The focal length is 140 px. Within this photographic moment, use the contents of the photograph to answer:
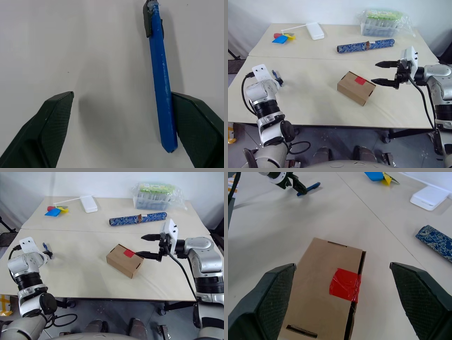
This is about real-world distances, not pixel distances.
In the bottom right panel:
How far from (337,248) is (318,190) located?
0.355m

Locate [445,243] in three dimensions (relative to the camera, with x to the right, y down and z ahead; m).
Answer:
(0.252, -0.030, 0.314)

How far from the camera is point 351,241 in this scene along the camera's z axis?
333mm

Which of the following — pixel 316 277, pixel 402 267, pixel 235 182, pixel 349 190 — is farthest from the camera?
pixel 349 190

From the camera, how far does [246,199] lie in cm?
42.6

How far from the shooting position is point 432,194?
504mm

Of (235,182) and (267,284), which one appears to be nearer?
(267,284)

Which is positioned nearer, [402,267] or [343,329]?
[402,267]

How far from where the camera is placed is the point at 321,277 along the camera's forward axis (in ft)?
0.630

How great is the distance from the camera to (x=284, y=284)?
0.081 meters

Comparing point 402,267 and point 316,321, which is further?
point 316,321

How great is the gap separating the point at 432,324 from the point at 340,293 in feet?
0.403

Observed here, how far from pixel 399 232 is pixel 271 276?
0.368 m

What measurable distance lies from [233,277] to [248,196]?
310mm

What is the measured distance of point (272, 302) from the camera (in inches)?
2.56

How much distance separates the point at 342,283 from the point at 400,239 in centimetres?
24.2

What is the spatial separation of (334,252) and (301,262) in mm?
53

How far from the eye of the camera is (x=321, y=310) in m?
0.162

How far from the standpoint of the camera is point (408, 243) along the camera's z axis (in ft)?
1.133

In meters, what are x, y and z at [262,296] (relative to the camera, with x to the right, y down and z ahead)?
(-0.032, 0.018, 0.059)

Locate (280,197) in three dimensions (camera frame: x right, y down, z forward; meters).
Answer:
(-0.186, -0.193, 0.449)

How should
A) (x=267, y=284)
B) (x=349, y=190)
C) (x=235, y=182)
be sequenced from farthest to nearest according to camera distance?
(x=349, y=190)
(x=235, y=182)
(x=267, y=284)

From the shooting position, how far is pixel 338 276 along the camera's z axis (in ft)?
0.633
